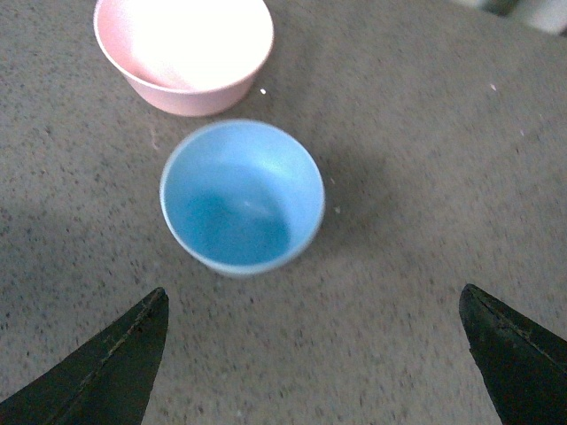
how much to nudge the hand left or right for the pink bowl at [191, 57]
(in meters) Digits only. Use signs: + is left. 0.083
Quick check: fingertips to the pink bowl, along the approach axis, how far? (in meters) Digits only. 0.232
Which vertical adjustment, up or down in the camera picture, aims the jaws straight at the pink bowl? up
